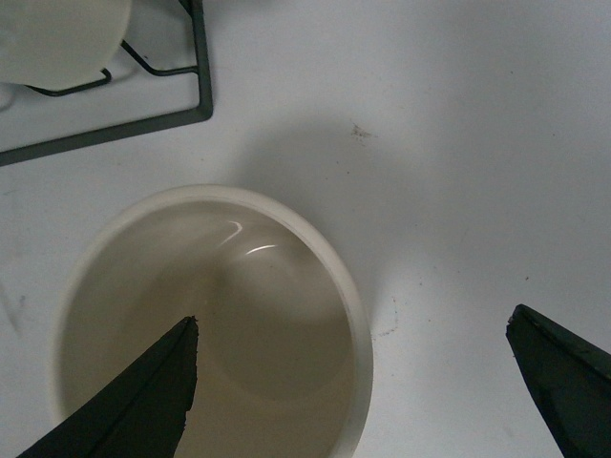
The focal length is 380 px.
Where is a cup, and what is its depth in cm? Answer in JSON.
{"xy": [221, 255], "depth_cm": 18.6}
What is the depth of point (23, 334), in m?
0.215
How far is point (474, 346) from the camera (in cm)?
17.2
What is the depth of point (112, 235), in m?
0.115
